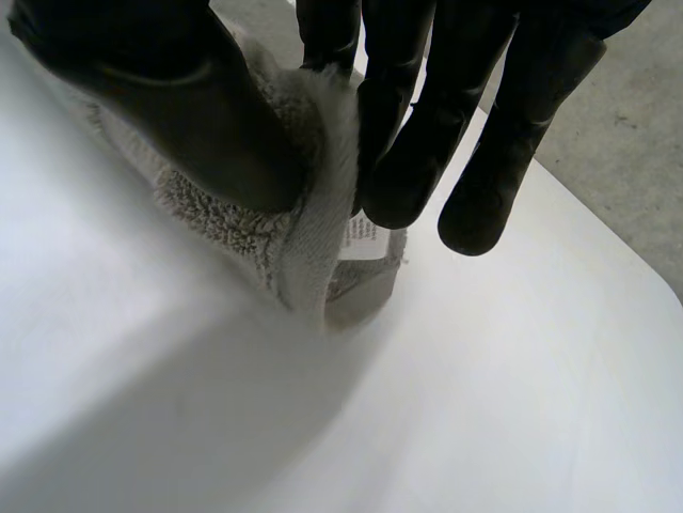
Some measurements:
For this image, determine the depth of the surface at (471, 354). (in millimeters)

Roughly 283 mm.

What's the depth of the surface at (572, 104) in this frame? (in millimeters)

About 561 mm from the camera.

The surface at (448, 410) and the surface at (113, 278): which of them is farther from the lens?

The surface at (448, 410), I'd say.

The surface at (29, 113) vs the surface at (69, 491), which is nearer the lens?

The surface at (69, 491) is closer.

